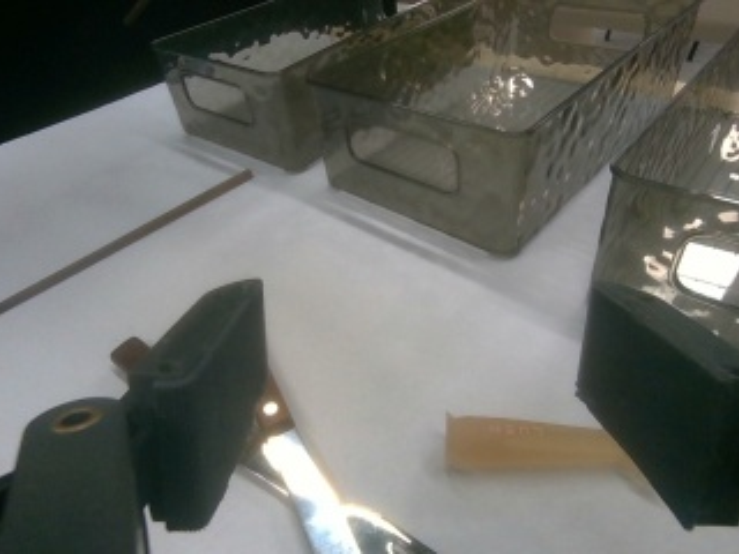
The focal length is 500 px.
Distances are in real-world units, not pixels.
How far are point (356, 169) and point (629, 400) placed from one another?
0.27 m

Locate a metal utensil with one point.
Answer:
[305,490]

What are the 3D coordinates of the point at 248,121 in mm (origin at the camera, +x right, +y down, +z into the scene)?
(-90, -116, 376)

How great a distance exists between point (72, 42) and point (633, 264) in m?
0.64

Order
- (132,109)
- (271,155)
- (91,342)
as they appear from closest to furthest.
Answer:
(91,342), (271,155), (132,109)

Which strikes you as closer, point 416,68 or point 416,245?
point 416,245

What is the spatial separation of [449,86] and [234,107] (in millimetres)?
179

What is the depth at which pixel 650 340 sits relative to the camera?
78 mm

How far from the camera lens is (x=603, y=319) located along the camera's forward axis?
0.296 feet

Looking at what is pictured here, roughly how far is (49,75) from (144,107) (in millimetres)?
158

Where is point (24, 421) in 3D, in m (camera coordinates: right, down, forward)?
(-0.161, 0.067, 0.236)

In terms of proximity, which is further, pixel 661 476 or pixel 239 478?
pixel 239 478

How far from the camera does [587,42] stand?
1.408 ft

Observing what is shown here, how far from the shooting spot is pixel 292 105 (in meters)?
0.35

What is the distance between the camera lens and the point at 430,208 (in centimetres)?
30.0

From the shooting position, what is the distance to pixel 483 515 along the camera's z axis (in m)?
0.18

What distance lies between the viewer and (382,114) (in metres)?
0.28

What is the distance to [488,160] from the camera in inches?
9.77
